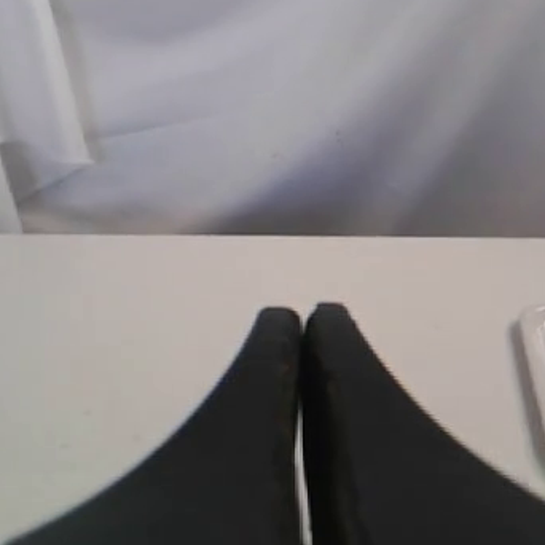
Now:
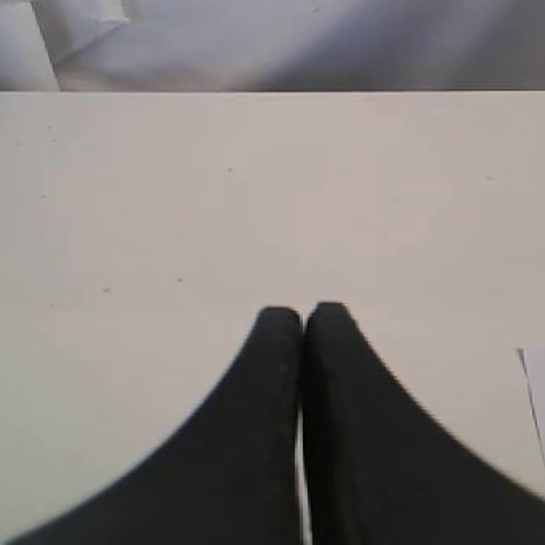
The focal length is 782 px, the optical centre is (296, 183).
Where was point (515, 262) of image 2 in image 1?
[464, 416]
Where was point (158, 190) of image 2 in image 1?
[118, 340]
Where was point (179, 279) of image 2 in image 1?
[137, 437]
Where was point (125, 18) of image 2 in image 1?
[89, 160]
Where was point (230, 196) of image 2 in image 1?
[189, 347]
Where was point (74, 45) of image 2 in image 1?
[37, 185]
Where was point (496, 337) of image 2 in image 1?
hidden
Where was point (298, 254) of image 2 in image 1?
hidden
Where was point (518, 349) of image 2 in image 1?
hidden
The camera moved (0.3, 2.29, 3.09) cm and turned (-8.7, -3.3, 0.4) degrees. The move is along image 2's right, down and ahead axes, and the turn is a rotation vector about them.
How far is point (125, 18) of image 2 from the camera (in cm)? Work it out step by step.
Same point in image 1: (89, 160)
Lens distortion: small
Without the rotation = (89, 160) rotated by (8.7, 3.3, -0.4) degrees = (133, 42)
Parallax in y = 42 - 18 = 24 px
Pixels from centre = 42 - 183 = -141 px
Depth = (focal length × move down - pixels from centre × move ahead) / parallax = (782 × 2.29 - (-141) × 3.09) / 24 = (1790.78 - (-435.69)) / 24 = 2226.47 / 24 = 92.8 cm
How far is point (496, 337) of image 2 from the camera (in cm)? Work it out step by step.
Same point in image 1: hidden, so can't triangulate
Estimated depth ≈ 43.1 cm
